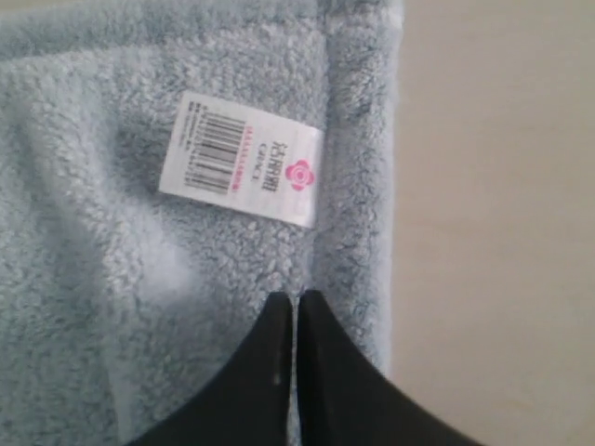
The actual distance between point column 447, row 304 and point column 270, row 256 is close to 54 millimetres.
The direct distance between point column 146, row 203 and point column 430, row 376 works out to 101 millimetres.
By my estimate, point column 430, row 376 is 131 millimetres from the camera.
The distance from the camera to point column 257, row 46 is 154 millimetres.
Point column 447, row 304 has a depth from the camera of 133 millimetres.
In this image, the depth of point column 123, row 184 is roughly 149 millimetres.
The Euclidean distance from point column 123, row 184 to point column 257, row 46 measures 63 millimetres.
Seen from the camera, of point column 268, row 381 and point column 270, row 256 the further one is point column 270, row 256.
